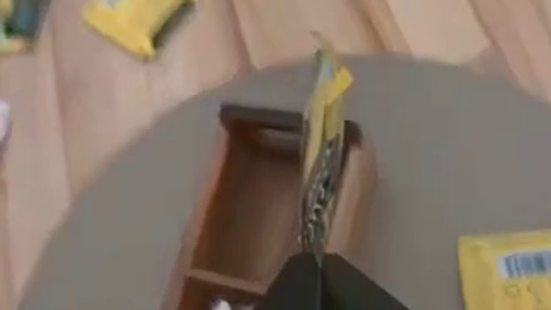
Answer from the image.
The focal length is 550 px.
### Camera-to-spot at pixel (83, 288) range, in mm? No need to be exact.
322

### Camera-to-spot at pixel (460, 298) range, in mm? No need to be exact.
270

### Camera-to-spot at pixel (221, 117) range, in mm? No need to be exact.
271

### Camera-to-spot at pixel (528, 227) range, in mm? No need to be exact.
276

### Camera-to-spot at pixel (472, 278) range, in mm? No need to be exact.
270

